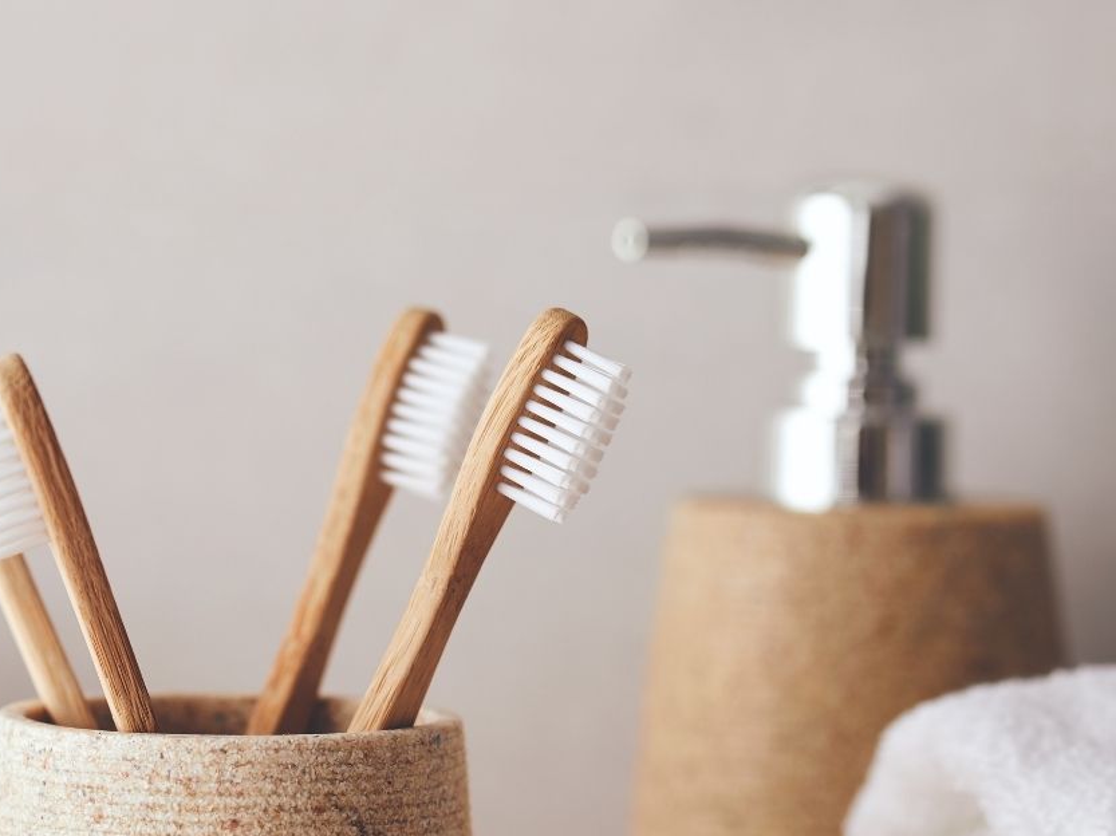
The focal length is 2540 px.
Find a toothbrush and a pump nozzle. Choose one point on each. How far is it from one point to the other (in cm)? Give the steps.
Toothbrush: pixel (369, 469), depth ≈ 41.4 cm
Pump nozzle: pixel (844, 340), depth ≈ 53.0 cm
Difference in the image plane ≈ 10.6 cm
Depth difference = 53.0 − 41.4 = 11.6 cm
Distance = √(difference in the image plane² + depth difference²) = √(10.6² + 11.6²) = 15.7 cm
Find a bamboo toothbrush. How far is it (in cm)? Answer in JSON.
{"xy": [489, 482], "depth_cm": 37.3}
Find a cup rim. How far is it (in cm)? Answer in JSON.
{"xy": [273, 741], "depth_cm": 35.9}
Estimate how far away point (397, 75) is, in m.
0.573
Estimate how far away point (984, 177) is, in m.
0.594
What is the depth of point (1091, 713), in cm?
43.8
